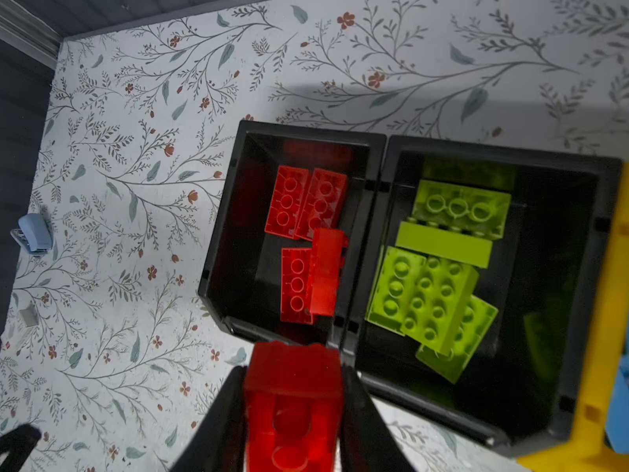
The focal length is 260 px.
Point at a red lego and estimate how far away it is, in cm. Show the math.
Pixel: (294, 408)
Edge pixels: (245, 406), (343, 406)
Size in pixels = 343 - 245 = 98 px
Physical size ~ 2.8 cm
Depth = focal length * physical size / size in pixels = 260 * 2.8 / 98 = 7.4 cm
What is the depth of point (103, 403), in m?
0.33
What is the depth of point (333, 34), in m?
0.29
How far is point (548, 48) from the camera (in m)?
0.22
